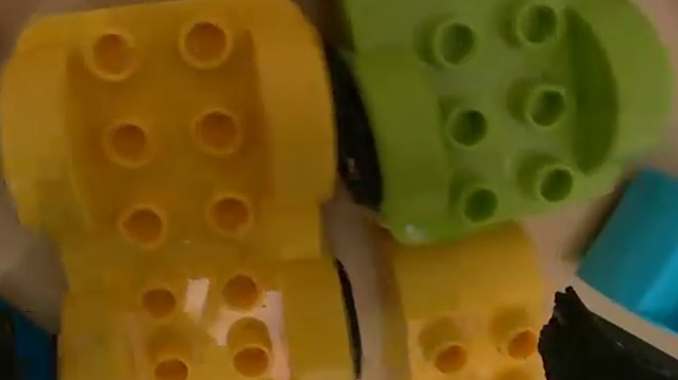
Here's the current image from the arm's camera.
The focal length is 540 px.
A vertical line sweeps across the photo from right to left. Which does it reach last, the blue block at pixel (653, 252) or the yellow block at pixel (469, 336)?
the yellow block
Placing a thin print of this photo face down on a lightbox and looking down through the paper, which side would the yellow block at pixel (469, 336) appear on: left or right?
left
